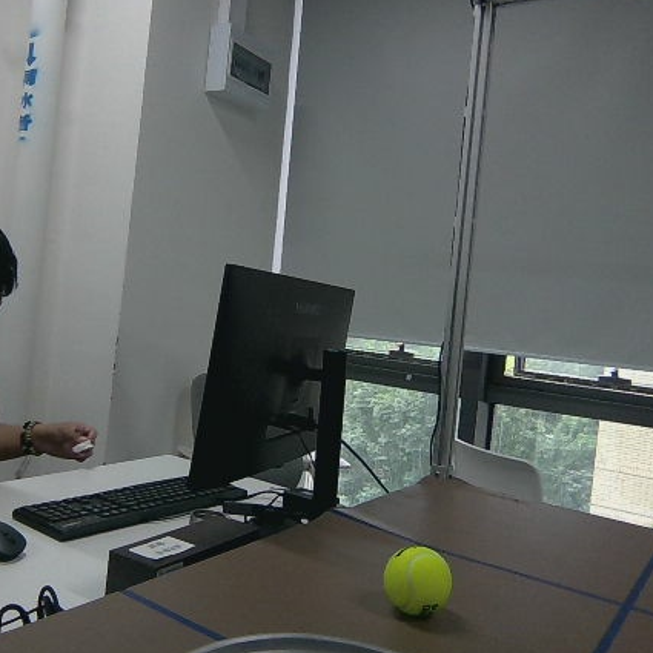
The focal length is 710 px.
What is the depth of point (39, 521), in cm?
113.9
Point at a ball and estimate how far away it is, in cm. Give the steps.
Location: (415, 572)
Endpoints: (418, 546), (418, 616)
Span in the image = 616 - 546 = 70 px
True span ≈ 6.7 cm
Distance = focal length × true span / span in the image = 710 × 6.7 / 70 = 68.0 cm
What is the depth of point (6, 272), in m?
1.105
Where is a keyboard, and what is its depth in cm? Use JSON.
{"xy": [77, 517], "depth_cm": 116.1}
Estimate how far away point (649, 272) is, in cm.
223.5
